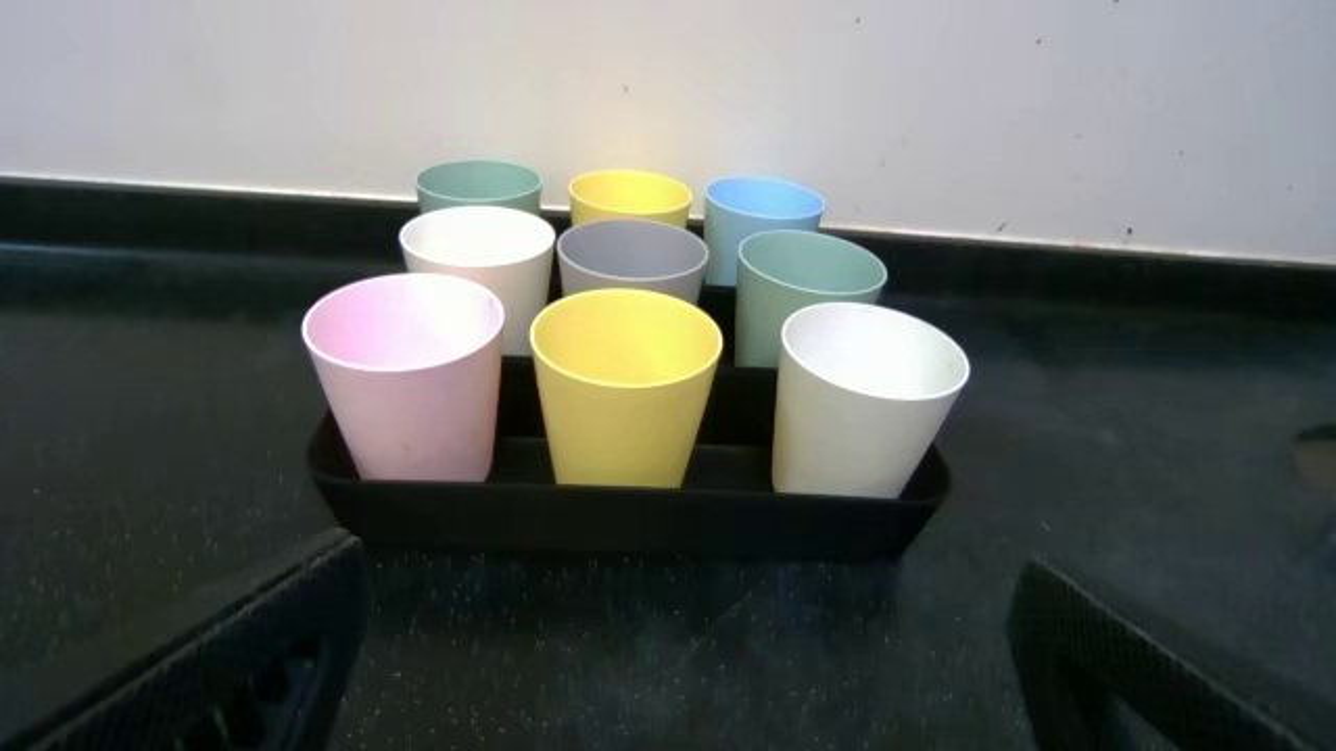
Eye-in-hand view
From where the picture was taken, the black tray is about 269 millimetres away.
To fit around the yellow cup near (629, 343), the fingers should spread 63 millimetres.
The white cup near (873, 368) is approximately 64 millimetres in width.
